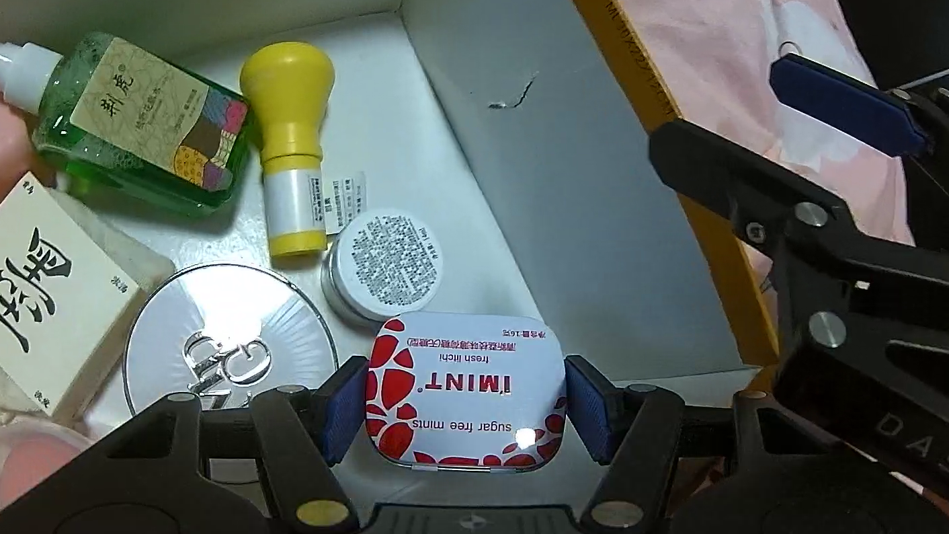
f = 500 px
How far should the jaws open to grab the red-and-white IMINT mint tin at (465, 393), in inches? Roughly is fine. about 2 inches
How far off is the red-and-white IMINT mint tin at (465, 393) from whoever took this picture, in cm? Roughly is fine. about 13 centimeters
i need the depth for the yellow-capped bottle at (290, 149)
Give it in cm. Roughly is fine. about 17 centimeters
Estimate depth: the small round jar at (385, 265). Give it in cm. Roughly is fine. about 17 centimeters
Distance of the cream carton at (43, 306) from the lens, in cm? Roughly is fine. about 12 centimeters
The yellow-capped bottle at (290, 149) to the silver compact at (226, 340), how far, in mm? about 73 millimeters
